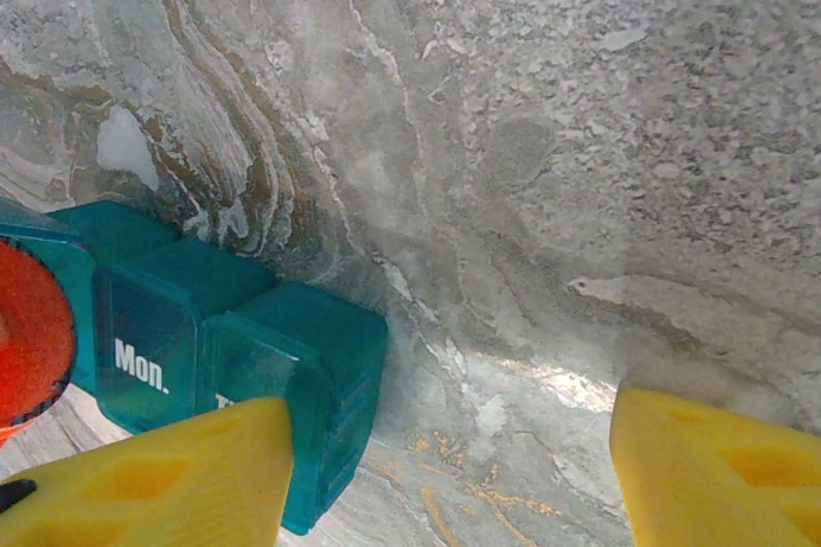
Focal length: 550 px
For alignment with the containers at column 237, row 338, the direction of travel is left.
The range from the camera to the containers at column 237, row 338 is 9 cm.
